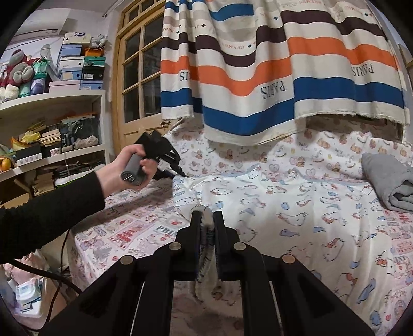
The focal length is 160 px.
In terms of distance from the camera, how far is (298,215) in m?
0.219

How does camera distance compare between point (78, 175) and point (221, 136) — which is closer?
point (221, 136)

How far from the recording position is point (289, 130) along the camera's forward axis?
0.433 m

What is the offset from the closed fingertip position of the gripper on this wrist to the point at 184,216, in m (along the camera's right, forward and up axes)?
(-0.041, 0.136, -0.037)

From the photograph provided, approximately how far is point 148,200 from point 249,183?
252 millimetres

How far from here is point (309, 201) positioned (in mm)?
249

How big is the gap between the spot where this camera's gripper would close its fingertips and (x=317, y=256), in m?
0.145

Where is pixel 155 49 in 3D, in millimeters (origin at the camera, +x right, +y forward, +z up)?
(-355, 798, 850)

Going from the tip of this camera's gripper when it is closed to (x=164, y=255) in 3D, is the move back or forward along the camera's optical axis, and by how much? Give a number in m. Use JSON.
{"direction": "back", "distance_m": 0.060}

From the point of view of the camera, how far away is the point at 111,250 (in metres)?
0.183

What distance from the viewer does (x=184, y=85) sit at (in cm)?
49.6

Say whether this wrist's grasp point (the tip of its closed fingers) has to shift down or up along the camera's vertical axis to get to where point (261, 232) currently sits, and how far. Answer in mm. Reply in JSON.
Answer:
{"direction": "down", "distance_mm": 44}

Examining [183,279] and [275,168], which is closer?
[183,279]

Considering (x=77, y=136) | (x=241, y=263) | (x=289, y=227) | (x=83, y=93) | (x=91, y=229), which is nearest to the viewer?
(x=241, y=263)

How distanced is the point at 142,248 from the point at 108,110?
52.00 inches

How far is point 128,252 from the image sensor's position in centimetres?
18.0

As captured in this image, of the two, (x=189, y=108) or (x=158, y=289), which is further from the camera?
(x=189, y=108)

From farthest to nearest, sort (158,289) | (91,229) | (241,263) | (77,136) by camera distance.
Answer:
(77,136)
(91,229)
(241,263)
(158,289)

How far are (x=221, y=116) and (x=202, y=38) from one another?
0.999ft

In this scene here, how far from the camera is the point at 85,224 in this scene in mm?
243

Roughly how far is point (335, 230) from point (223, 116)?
16.05 inches

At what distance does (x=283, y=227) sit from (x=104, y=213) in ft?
1.133

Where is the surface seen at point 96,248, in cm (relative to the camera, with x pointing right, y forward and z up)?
(-17.0, 18.3, -11.4)

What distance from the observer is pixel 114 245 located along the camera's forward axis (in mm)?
194

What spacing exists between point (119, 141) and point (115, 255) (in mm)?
1281

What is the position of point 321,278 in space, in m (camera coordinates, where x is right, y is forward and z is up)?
(0.119, 0.105, -0.108)

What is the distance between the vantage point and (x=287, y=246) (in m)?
0.164
